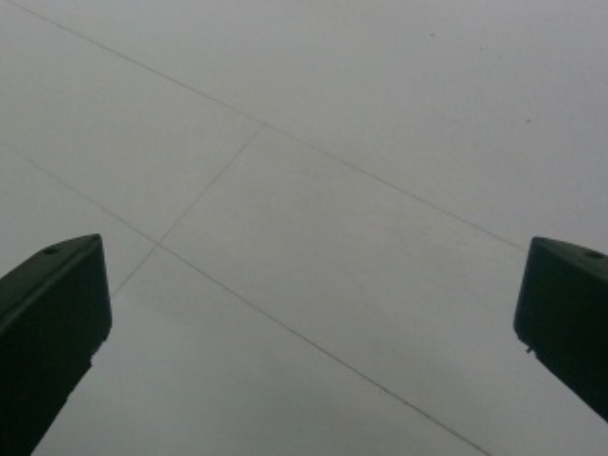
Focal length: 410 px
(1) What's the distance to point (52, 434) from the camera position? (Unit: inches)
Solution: 6.2 inches
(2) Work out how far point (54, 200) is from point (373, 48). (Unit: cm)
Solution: 21.5 centimetres
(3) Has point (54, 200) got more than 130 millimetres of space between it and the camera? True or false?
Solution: true
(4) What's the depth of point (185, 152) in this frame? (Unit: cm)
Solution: 22.6 centimetres
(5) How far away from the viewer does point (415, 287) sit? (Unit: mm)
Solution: 195 millimetres
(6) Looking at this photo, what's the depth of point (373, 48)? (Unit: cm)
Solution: 27.3 centimetres
